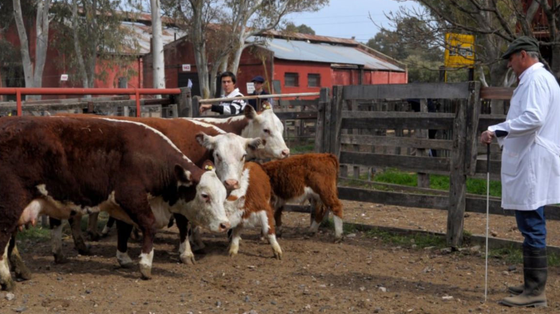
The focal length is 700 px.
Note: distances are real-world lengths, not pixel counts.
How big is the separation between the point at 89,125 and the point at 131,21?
33375 millimetres

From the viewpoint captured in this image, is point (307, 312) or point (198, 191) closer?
point (307, 312)

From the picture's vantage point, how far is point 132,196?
22.0ft

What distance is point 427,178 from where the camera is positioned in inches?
479

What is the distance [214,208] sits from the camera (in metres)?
6.92

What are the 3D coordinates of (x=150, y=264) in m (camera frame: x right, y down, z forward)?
(-1.23, 1.02, 6.67)

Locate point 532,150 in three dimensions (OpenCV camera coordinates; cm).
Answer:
(201, -5, 555)

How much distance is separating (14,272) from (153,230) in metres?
1.45

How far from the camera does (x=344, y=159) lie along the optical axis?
9.06 m

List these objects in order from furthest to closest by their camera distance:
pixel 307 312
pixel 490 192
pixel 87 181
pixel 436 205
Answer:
pixel 490 192 → pixel 436 205 → pixel 87 181 → pixel 307 312

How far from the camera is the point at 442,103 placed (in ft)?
62.2

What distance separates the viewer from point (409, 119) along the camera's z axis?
8.42 metres

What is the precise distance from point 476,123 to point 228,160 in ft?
8.96

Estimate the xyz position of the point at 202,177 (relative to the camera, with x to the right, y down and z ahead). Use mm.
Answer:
(-777, 207, 6974)

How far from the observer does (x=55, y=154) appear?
6.46 meters

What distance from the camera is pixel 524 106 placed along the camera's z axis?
218 inches

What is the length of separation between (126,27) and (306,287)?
32475mm

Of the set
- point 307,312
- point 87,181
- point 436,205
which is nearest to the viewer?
point 307,312

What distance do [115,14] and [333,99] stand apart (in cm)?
2739

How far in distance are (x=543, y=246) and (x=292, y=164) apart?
3487mm

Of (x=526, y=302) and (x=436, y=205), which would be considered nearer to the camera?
(x=526, y=302)

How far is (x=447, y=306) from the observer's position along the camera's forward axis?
562 centimetres
